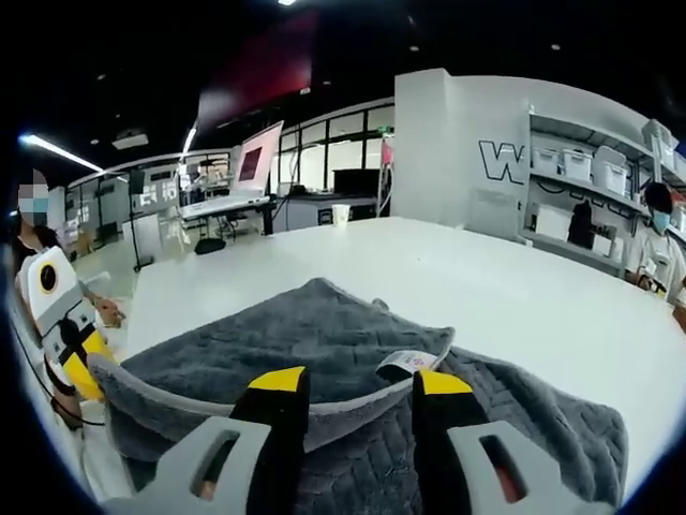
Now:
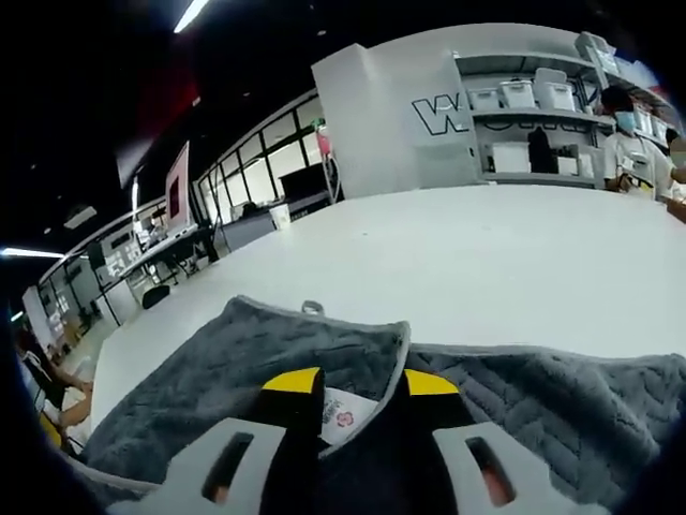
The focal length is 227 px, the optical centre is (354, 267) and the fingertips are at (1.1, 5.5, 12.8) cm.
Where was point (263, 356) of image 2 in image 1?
[346, 327]
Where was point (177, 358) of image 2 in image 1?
[259, 311]
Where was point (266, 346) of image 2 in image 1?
[349, 321]
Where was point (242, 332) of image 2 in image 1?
[326, 306]
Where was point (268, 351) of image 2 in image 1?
[351, 325]
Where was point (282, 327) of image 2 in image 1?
[360, 311]
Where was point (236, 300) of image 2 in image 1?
[318, 281]
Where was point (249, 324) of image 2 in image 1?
[331, 302]
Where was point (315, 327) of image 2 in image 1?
[386, 318]
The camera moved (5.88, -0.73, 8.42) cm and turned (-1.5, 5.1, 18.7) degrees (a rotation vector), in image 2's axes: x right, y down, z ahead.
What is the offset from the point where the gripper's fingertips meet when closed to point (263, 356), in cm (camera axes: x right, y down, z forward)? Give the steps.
Same point in image 1: (346, 327)
Lens distortion: too large to triangulate
Depth by eye ≈ 15.3 cm
Right of the camera ≈ -7.0 cm
Down from the camera ≈ 6.8 cm
Offset = (right, down, depth) - fingertips = (-7.0, 6.8, 15.3) - (1.1, 5.5, 12.8) = (-8.1, 1.3, 2.5) cm
Is that point where the fingertips would close? no
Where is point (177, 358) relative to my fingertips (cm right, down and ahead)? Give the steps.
Same point in image 1: (259, 311)
Lens distortion: too large to triangulate
Depth by eye ≈ 16.2 cm
Right of the camera ≈ -17.9 cm
Down from the camera ≈ 9.2 cm
Offset = (right, down, depth) - fingertips = (-17.9, 9.2, 16.2) - (1.1, 5.5, 12.8) = (-19.0, 3.7, 3.4) cm
Is that point where the fingertips would close? no
